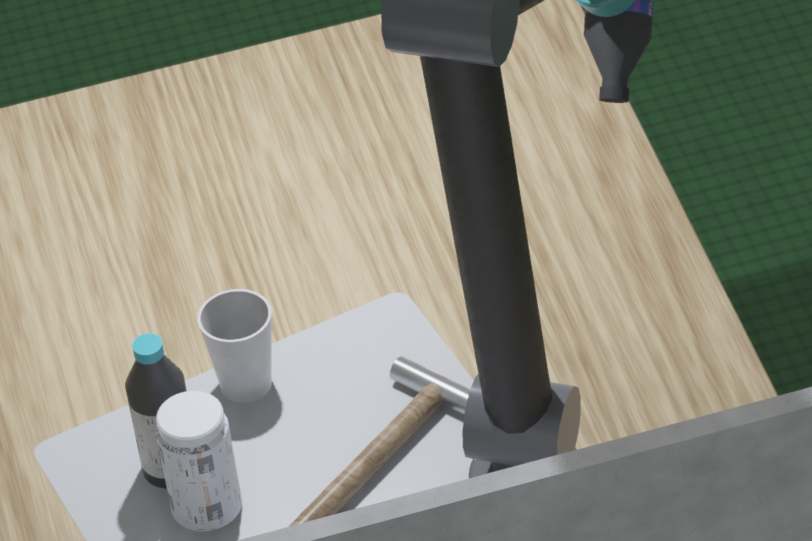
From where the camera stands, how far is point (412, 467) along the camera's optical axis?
3483 mm

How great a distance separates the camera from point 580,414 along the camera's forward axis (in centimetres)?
340.0

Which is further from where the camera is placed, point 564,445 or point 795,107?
point 795,107

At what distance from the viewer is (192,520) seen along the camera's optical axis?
135.01 inches

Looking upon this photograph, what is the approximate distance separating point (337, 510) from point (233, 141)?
0.58 m

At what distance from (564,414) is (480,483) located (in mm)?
625

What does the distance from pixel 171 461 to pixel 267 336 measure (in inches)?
8.01

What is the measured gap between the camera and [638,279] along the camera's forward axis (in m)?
3.65

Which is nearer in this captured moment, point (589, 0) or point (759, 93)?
point (589, 0)

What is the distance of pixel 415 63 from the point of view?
3927mm

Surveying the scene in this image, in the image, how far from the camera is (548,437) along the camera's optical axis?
332.2cm

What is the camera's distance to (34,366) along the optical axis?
3633 mm

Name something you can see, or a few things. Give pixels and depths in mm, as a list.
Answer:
- bottle (618, 46): 3469 mm
- jar (198, 461): 3367 mm

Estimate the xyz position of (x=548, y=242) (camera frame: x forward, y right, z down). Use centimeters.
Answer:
(370.1, 15.3, -3.0)

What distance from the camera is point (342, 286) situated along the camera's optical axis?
367.9cm

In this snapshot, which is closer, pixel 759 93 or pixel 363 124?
pixel 363 124

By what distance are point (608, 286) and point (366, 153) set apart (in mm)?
347

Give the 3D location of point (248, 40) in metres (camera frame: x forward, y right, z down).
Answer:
(5.333, -0.243, -0.356)
